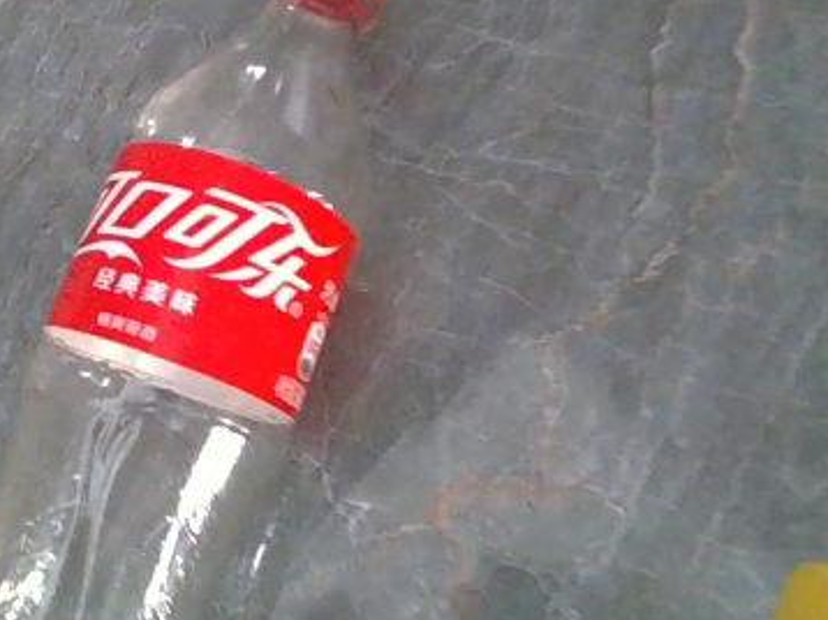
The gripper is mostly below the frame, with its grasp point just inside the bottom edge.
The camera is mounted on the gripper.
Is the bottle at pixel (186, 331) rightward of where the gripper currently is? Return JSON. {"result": false}
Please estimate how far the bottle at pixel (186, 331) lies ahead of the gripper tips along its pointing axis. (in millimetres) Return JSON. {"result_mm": 91}
